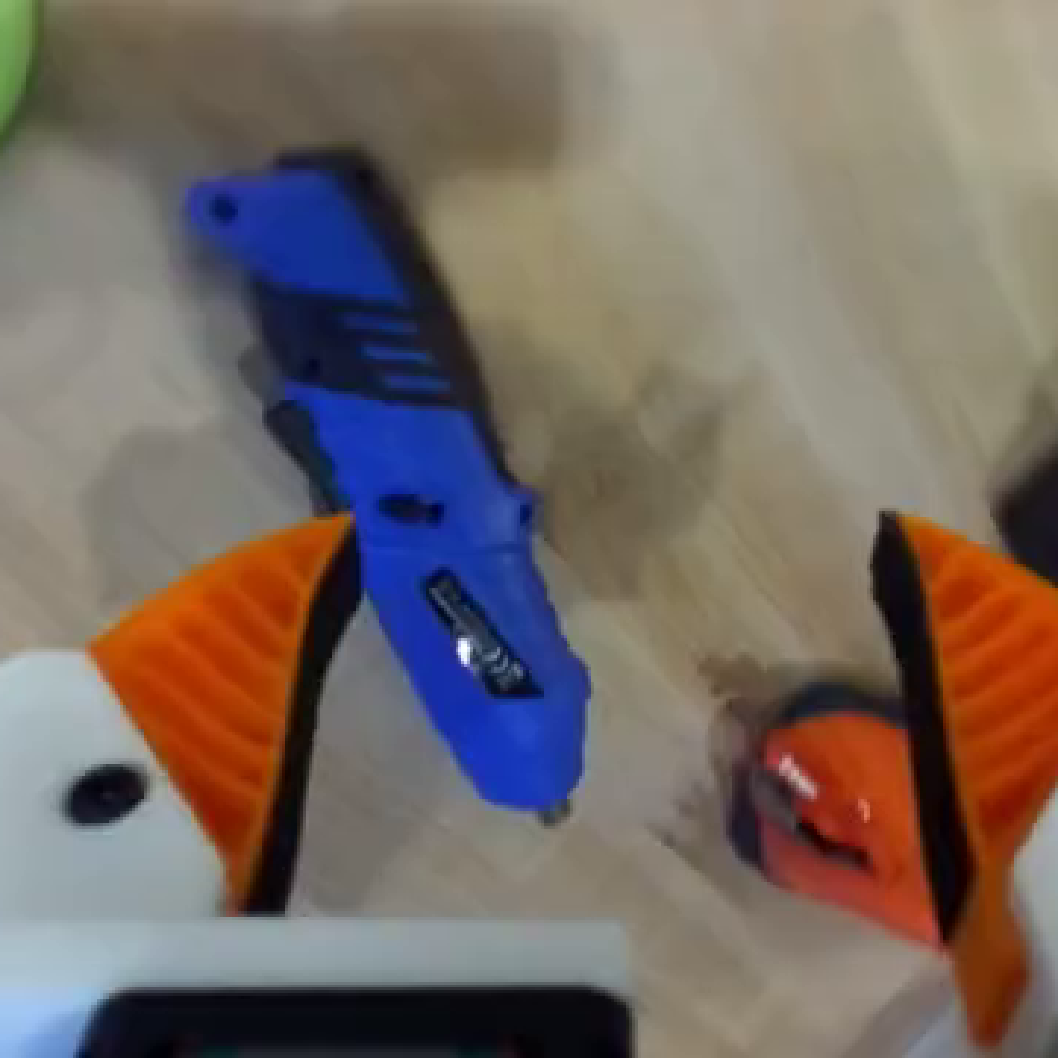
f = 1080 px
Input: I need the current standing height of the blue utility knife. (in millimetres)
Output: 44
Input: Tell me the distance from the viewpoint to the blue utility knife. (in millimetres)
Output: 263
